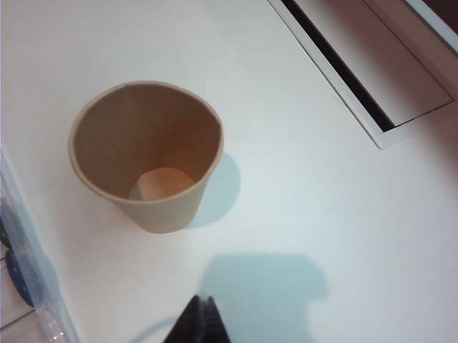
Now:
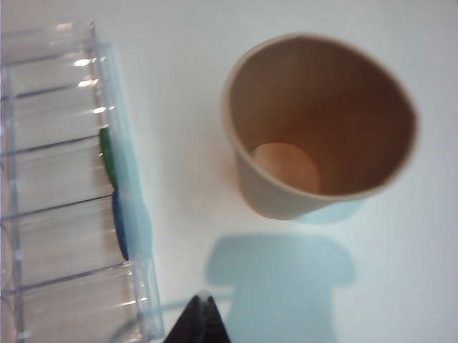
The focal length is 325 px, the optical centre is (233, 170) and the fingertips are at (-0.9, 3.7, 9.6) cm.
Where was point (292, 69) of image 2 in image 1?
[133, 110]
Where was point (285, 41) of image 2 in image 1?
[116, 91]
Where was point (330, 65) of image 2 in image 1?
[161, 100]
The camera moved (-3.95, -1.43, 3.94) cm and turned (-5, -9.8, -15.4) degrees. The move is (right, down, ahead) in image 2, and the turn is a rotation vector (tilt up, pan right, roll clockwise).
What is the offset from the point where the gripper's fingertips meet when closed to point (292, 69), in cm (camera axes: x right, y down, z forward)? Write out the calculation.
Same point in image 1: (133, 110)
Lens distortion: small
Without the rotation = (133, 110) rotated by (5, 9.8, 15.4) degrees = (212, 66)
Shift in x = 212 - 292 = -80 px
Pixels from centre = 212 - 233 = -21 px
Depth = (focal length * move right - pixels from centre * move ahead) / shift = (325 * (-3.95) - (-21) * 3.94) / (-80) = (-1283.75 - (-82.74)) / (-80) = -1201.01 / (-80) = 15.0 cm
Right of the camera = (x - centre x) * depth / focal length = (292 - 233) * 15.0 / 325 = 2.7 cm
Down from the camera = (y - centre y) * depth / focal length = (69 - 170) * 15.0 / 325 = -4.7 cm
Offset = (right, down, depth) - fingertips = (2.7, -4.7, 15.0) - (-0.9, 3.7, 9.6) = (3.6, -8.4, 5.4) cm
Would closing now pinch that exact spot? no
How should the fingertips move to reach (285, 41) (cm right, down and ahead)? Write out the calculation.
Same point in image 1: (116, 91)
Lens distortion: small
Without the rotation = (116, 91) rotated by (5, 9.8, 15.4) degrees = (201, 43)
Shift in x = 201 - 285 = -84 px
Pixels from centre = 201 - 233 = -32 px
Depth = (focal length * move right - pixels from centre * move ahead) / shift = (325 * (-3.95) - (-32) * 3.94) / (-84) = (-1283.75 - (-126.08)) / (-84) = -1157.67 / (-84) = 13.8 cm
Right of the camera = (x - centre x) * depth / focal length = (285 - 233) * 13.8 / 325 = 2.2 cm
Down from the camera = (y - centre y) * depth / focal length = (41 - 170) * 13.8 / 325 = -5.5 cm
Offset = (right, down, depth) - fingertips = (2.2, -5.5, 13.8) - (-0.9, 3.7, 9.6) = (3.1, -9.2, 4.2) cm
Would closing now pinch that exact spot? no
